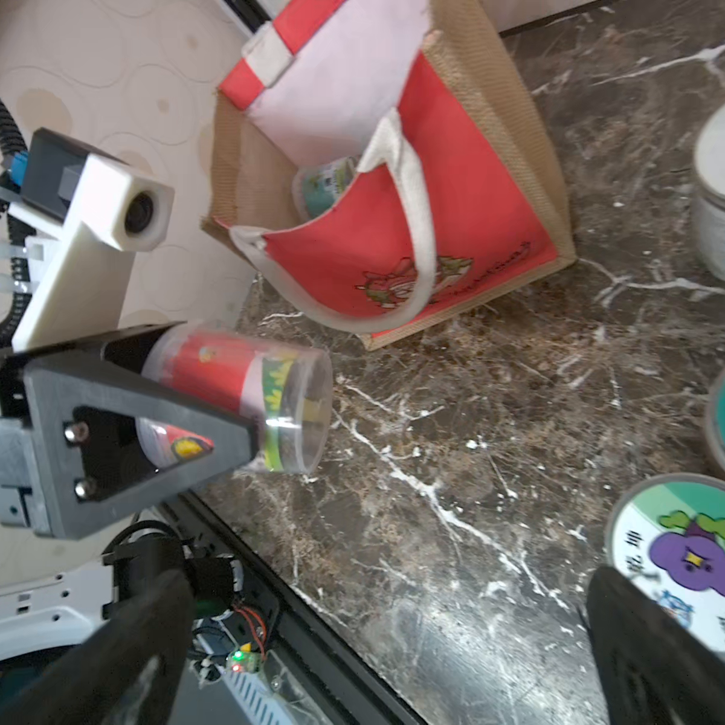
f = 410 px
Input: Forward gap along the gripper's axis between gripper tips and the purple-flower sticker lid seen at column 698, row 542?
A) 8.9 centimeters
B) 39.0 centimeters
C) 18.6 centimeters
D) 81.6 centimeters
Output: A
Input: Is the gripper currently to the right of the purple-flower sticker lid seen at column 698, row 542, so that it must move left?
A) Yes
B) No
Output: B
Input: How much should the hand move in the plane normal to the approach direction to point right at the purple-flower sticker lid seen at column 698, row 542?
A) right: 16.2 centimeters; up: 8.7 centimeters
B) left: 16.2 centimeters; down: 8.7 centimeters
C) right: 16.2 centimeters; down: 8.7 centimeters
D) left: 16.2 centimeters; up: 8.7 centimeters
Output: C
